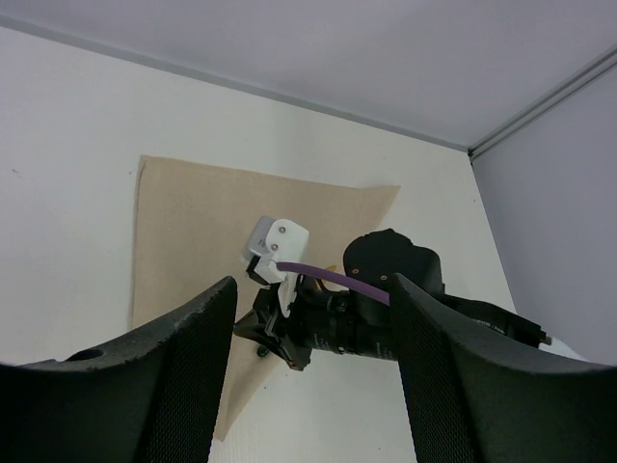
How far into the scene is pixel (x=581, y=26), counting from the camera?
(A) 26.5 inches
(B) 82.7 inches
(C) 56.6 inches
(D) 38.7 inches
(A)
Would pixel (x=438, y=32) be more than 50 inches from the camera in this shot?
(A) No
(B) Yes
(A)
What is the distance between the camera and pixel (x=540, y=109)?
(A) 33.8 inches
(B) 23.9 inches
(A)
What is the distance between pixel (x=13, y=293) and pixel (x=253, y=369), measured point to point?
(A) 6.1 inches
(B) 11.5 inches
(B)
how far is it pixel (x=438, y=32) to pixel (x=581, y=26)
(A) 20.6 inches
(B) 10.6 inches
(B)
